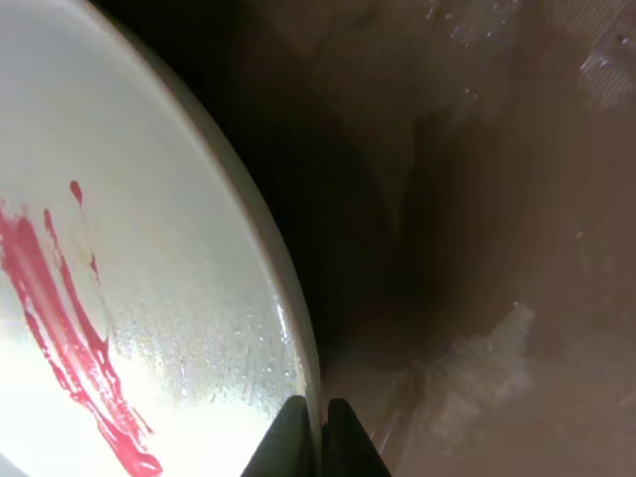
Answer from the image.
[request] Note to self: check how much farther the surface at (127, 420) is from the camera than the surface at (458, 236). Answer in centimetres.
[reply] About 3.7 centimeters.
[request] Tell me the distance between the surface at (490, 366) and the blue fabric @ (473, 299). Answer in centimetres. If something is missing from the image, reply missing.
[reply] missing
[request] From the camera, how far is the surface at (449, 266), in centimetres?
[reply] 9.3 centimeters from the camera.
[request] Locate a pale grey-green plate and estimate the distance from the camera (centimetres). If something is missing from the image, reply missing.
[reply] (18, 273), 12.2 centimeters
